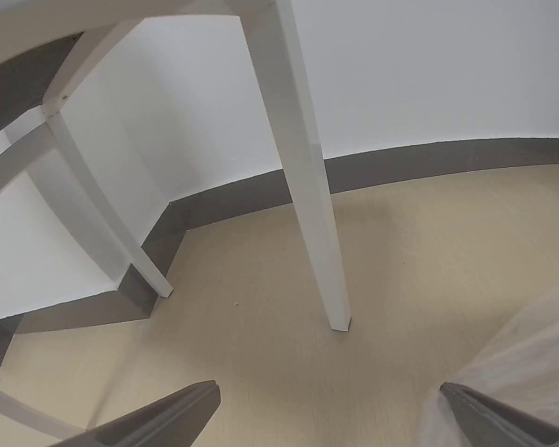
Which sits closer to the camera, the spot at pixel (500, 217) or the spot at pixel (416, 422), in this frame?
spot at pixel (416, 422)

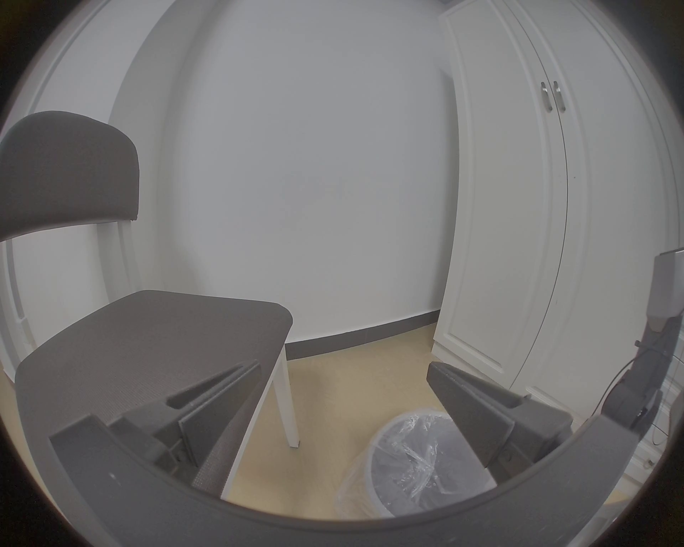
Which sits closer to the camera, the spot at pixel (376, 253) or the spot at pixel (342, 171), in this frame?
spot at pixel (342, 171)

